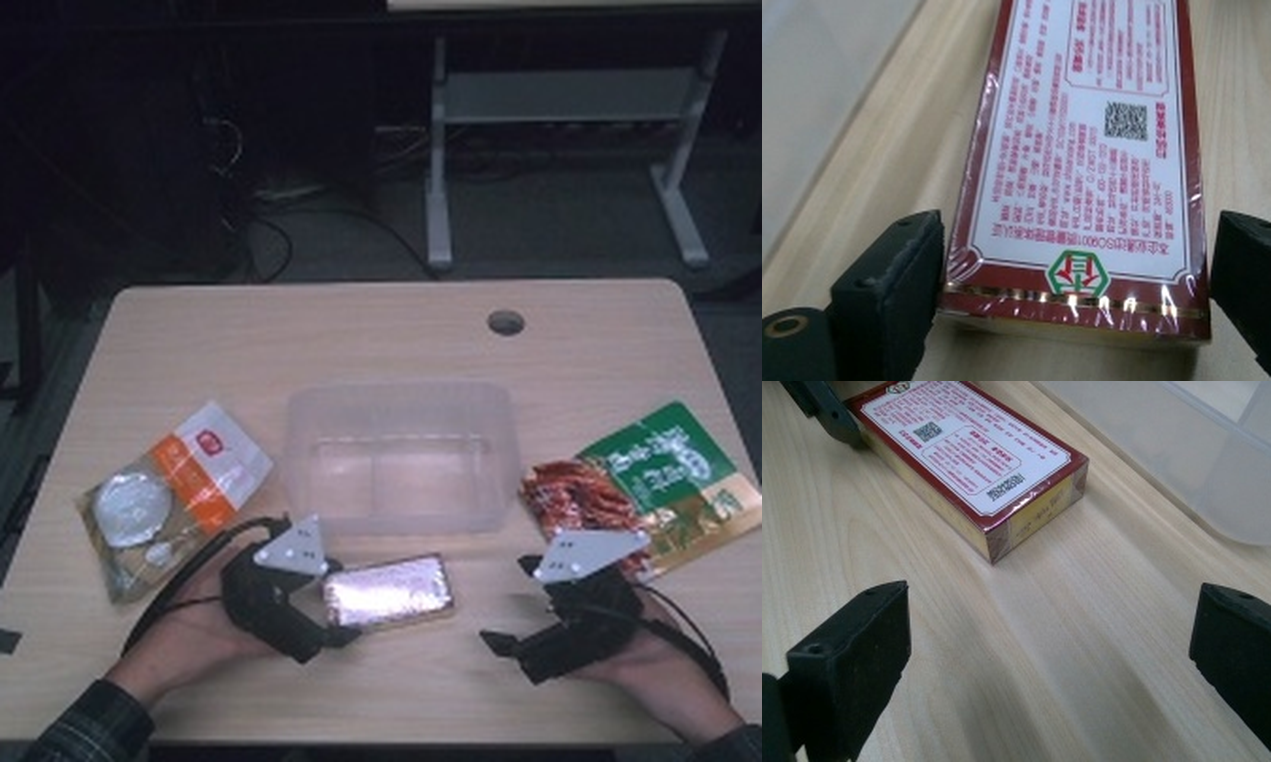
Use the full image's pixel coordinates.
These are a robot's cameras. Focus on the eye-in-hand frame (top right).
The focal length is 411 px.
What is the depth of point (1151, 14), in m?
0.126
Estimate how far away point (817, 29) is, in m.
0.146
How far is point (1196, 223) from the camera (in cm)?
8.7
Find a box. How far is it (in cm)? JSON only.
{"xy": [1081, 153], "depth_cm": 10.4}
